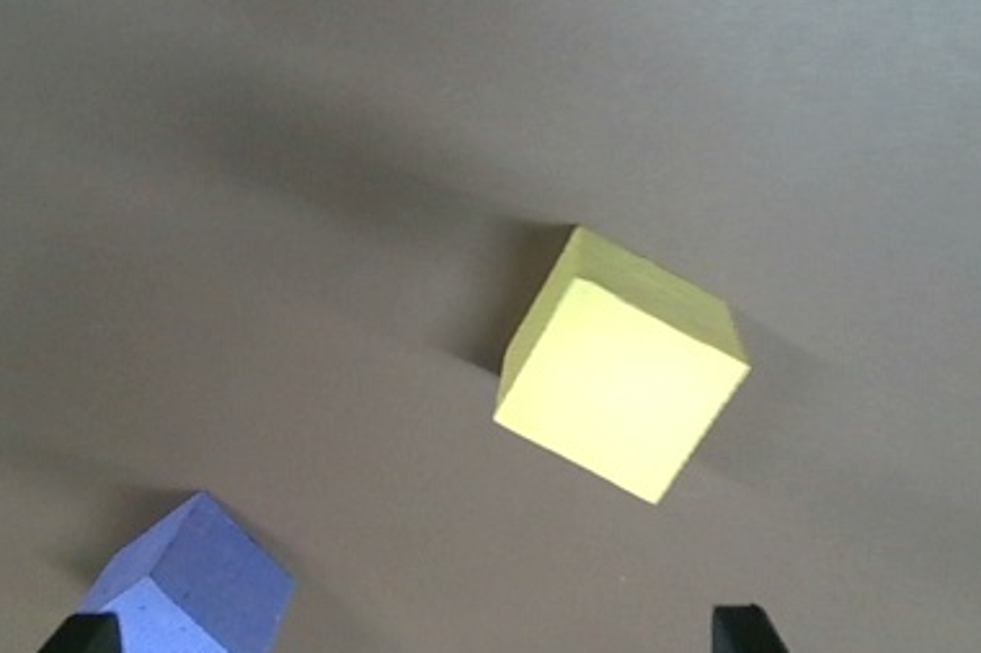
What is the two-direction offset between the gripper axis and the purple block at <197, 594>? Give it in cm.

You'd move 9.8 cm to the left and 9.5 cm down.

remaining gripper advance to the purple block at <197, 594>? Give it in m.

Approx. 0.209 m.

